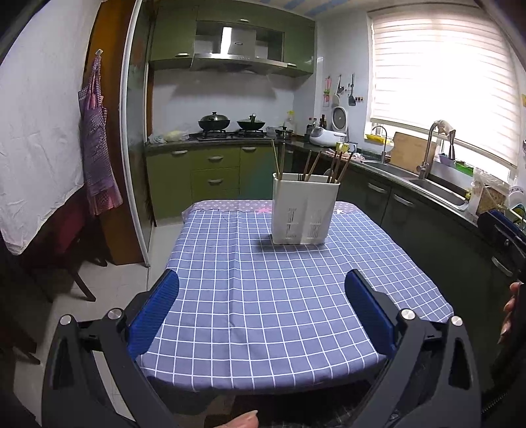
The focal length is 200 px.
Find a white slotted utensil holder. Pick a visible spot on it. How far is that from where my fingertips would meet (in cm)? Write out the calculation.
Where the fingertips would meet: at (260, 268), depth ~ 13.1 cm
White slotted utensil holder: at (306, 211), depth ~ 44.2 cm
Forward = object depth - fingertip depth = 44.2 - 13.1 = 31.1 cm
Right of the fingertips ~ 10.0 cm
Down from the fingertips ~ -4.5 cm
Total distance = sqrt(forward**2 + right**2 + down**2) = sqrt(31.1**2 + 10.0**2 + (-4.5)**2) = 33.0 cm
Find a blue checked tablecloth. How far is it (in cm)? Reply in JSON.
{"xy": [263, 296], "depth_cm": 33.5}
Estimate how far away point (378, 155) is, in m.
1.412
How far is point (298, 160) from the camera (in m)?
1.678
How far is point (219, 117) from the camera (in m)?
1.803
